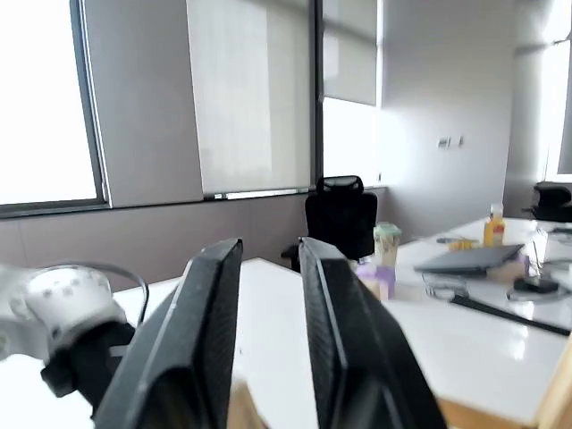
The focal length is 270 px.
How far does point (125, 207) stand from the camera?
130.3cm

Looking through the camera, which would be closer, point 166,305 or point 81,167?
point 166,305

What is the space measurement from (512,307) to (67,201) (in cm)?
165.6

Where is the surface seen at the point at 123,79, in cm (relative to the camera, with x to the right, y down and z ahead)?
(-71.2, -70.0, 126.4)

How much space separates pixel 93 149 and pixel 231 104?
812 millimetres

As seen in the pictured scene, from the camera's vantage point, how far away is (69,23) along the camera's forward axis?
1175 mm

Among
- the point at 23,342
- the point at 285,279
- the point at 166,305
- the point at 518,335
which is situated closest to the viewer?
the point at 166,305

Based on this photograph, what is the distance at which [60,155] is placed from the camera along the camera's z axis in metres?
1.227

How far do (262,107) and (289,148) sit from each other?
1.106ft

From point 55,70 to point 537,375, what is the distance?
1.838 metres

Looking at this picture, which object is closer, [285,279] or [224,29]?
[285,279]

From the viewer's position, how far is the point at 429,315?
0.639 metres

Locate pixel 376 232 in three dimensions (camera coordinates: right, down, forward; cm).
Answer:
(34.2, 0.8, 93.3)

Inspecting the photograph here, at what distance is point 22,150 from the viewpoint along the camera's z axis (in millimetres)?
1145

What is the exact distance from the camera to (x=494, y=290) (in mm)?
748

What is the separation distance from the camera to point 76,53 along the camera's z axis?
1201mm

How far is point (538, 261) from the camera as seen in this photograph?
92.8 cm

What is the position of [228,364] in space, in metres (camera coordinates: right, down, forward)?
(-0.013, 0.036, 0.072)

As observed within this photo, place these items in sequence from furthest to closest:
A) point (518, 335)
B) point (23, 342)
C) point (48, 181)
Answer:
1. point (48, 181)
2. point (518, 335)
3. point (23, 342)

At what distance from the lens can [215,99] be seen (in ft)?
5.288

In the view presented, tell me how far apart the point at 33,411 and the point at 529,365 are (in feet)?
2.642

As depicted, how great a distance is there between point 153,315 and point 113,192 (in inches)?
57.30
